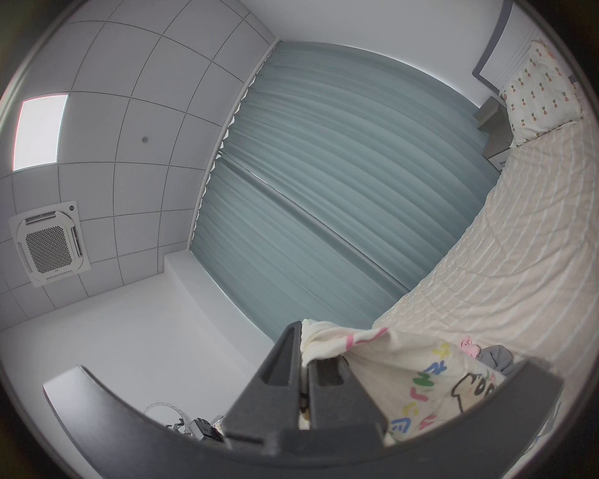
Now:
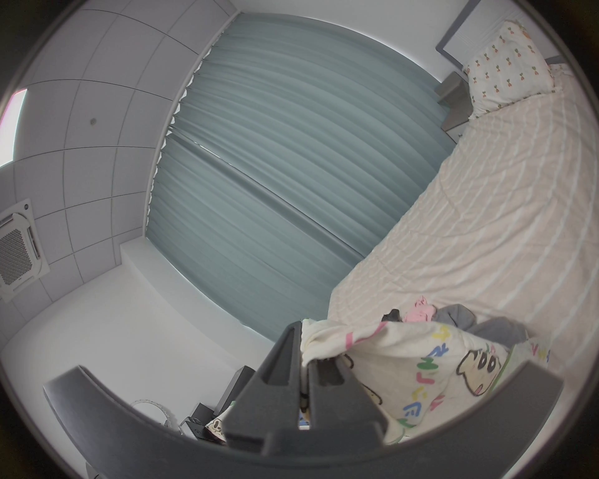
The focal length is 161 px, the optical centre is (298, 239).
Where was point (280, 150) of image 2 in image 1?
[328, 180]
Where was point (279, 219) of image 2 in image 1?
[324, 247]
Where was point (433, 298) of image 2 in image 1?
[478, 339]
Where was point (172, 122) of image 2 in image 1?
[221, 146]
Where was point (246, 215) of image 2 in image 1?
[292, 241]
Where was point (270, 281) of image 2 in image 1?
[309, 306]
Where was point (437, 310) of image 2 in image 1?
[481, 350]
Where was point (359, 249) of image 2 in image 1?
[404, 282]
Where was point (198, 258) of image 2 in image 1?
[240, 277]
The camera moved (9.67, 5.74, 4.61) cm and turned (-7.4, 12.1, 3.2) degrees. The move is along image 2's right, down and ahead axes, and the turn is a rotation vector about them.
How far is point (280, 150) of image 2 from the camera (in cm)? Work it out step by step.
In image 1: (328, 180)
Lens distortion: too large to triangulate
Depth ≈ 122.7 cm
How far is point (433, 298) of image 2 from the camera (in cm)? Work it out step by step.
In image 1: (478, 339)
Lens distortion: too large to triangulate
Depth ≈ 39.6 cm
